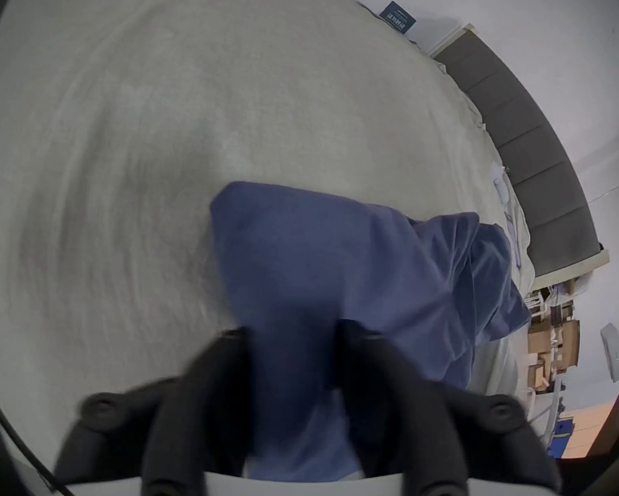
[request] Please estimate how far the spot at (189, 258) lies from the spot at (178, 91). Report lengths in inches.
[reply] 4.3 in
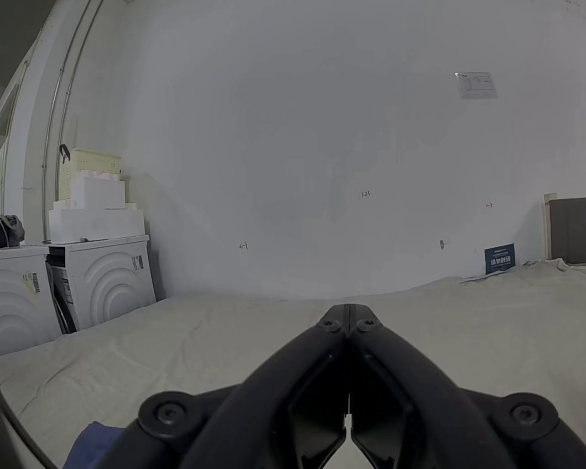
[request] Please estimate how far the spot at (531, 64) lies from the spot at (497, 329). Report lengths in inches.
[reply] 58.4 in
